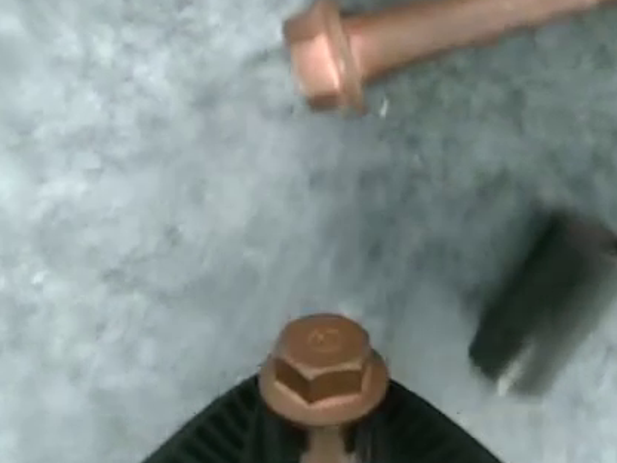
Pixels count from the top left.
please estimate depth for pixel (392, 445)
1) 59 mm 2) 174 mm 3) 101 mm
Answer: 3
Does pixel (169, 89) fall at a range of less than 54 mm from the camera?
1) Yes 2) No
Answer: 2
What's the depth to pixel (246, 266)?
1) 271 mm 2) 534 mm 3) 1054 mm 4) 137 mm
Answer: 4
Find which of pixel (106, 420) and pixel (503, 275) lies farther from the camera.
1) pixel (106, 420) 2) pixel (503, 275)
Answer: 1
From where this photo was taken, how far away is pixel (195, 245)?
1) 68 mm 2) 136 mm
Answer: 2
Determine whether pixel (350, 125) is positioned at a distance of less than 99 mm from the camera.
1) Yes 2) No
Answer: 2
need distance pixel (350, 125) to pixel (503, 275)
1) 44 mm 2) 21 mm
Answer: 1
